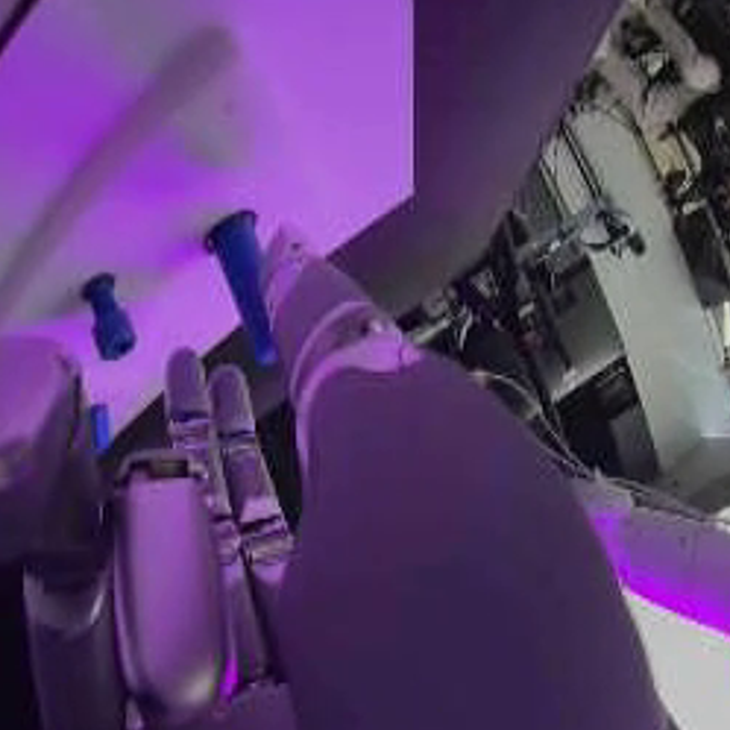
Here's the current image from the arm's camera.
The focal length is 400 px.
Q: closer one? pixel x=109, y=262 / pixel x=60, y=153
Answer in a sentence.
A: It looks like pixel x=60, y=153 is nearer.
Q: distance from camera to pixel x=379, y=74? Use cm. Tell me briefly.
A: Roughly 12.7 centimeters.
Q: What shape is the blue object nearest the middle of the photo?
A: long and tapered
Q: distance from camera to pixel x=244, y=10? Use cm. Tell me briefly.
A: Maybe 7.7 centimeters.
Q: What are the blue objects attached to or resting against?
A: a flat, purple-lit surface
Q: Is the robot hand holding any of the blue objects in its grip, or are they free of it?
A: free of its grip
Q: Which is closer to where the photo was taken from, the blue peg located at x=244, y=274 or pixel x=101, y=183? Answer in a sentence.
A: It's pixel x=101, y=183.
